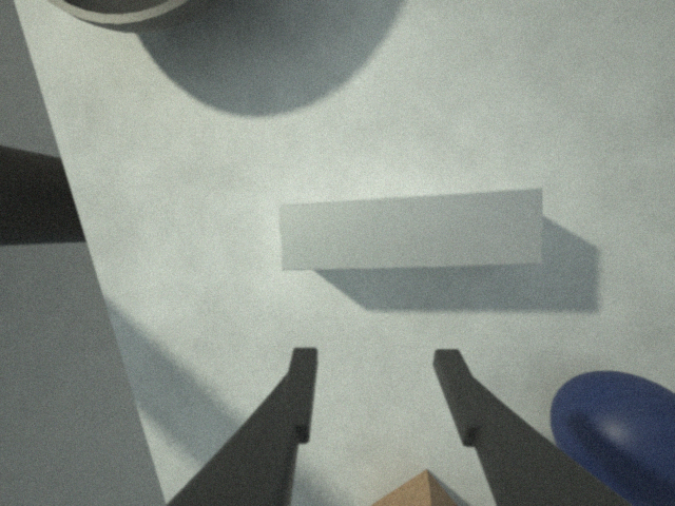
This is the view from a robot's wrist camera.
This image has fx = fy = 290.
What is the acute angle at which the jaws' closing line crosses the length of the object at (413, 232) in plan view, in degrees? 3 deg
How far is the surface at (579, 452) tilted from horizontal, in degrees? 64 deg
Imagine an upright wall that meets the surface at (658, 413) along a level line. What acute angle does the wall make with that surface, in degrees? 40 deg
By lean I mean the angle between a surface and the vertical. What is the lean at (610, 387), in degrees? 11 deg
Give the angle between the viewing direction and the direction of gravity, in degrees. 12 deg
